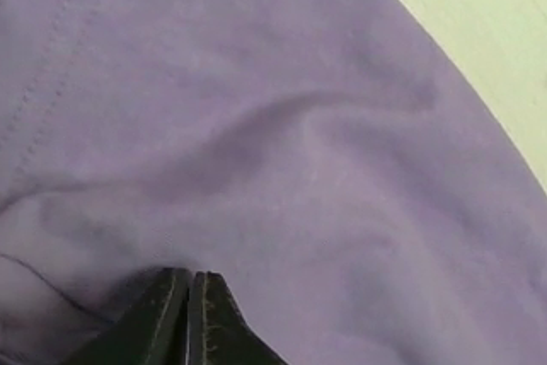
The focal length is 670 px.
axial distance tip to the cloth near (87, 58) (cm) = 3.9
sideways alignment to the cloth near (87, 58) (cm; count right as positive) = -2.3
